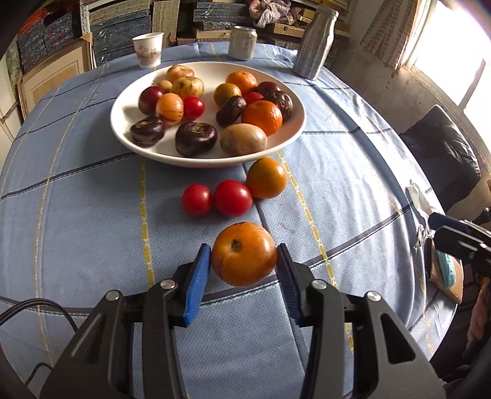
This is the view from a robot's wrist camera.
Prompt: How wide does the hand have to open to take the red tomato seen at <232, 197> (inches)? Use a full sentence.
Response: For the red tomato seen at <232, 197>, the width is 1.2in.

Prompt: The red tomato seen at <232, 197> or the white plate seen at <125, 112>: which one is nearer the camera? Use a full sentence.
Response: Comparing the red tomato seen at <232, 197> and the white plate seen at <125, 112>, the smaller distance from the camera belongs to the red tomato.

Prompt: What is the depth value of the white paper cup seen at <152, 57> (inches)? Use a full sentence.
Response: The white paper cup seen at <152, 57> has a depth from the camera of 11.6in.

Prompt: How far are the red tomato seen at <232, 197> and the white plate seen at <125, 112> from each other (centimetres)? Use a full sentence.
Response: The red tomato seen at <232, 197> and the white plate seen at <125, 112> are 18.6cm apart.

